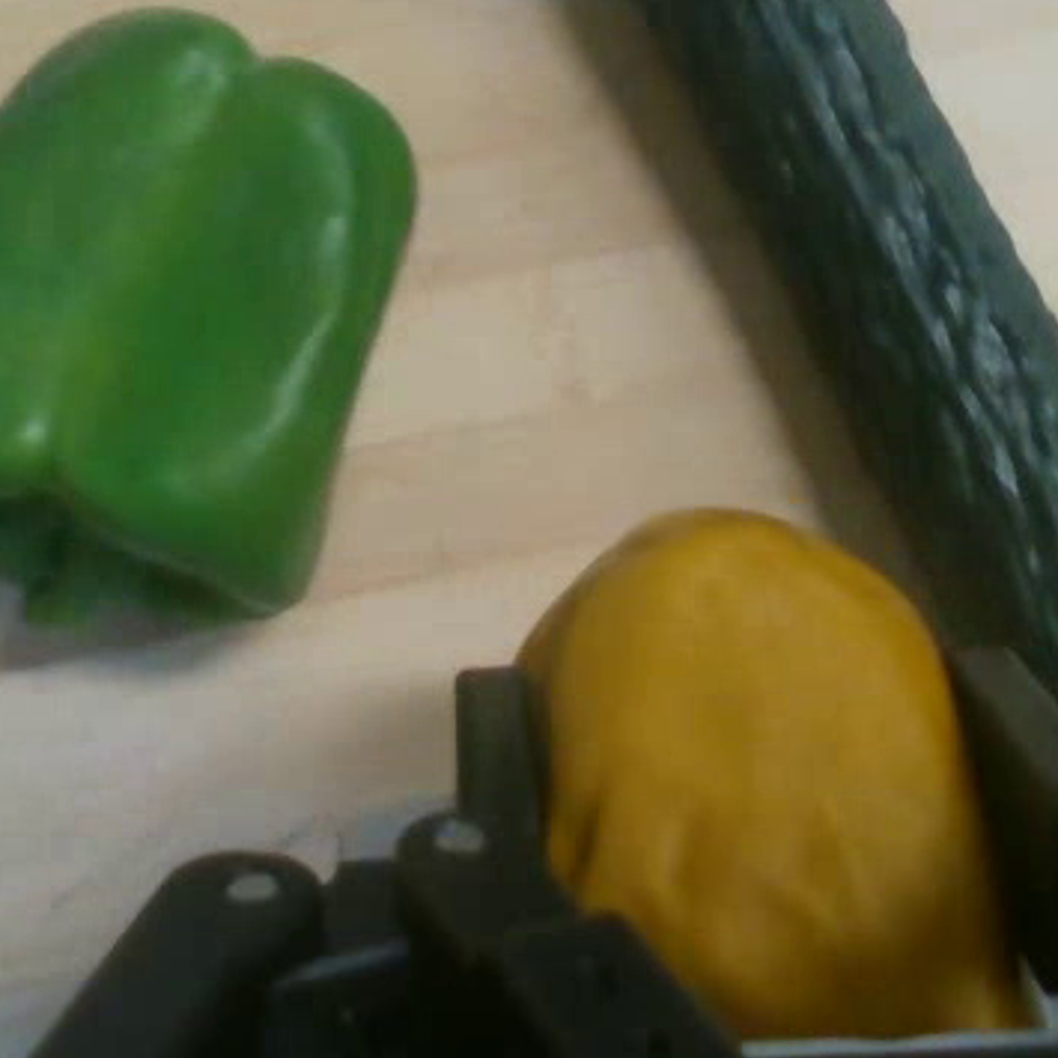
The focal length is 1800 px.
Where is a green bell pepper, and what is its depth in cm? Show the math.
Location: (147, 311)
Edges: (46, 618), (217, 22)
Size in the image = sqrt((217 - 46)**2 + (618 - 22)**2) = 620 px
Real size ~ 8.9 cm
Depth = focal length * real size / size in the image = 1800 * 8.9 / 620 = 25.8 cm
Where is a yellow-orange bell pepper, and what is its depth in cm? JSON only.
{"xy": [767, 758], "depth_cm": 16.6}
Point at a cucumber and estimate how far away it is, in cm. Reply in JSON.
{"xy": [856, 189], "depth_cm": 27.7}
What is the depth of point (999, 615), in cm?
27.4
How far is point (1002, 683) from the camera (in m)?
0.173
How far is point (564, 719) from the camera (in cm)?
17.3
